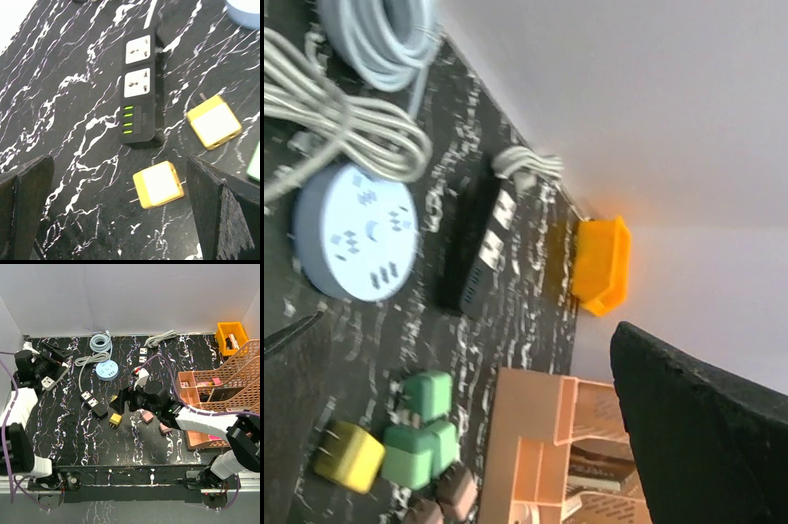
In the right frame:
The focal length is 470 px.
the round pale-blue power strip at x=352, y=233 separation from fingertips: 21.9 centimeters
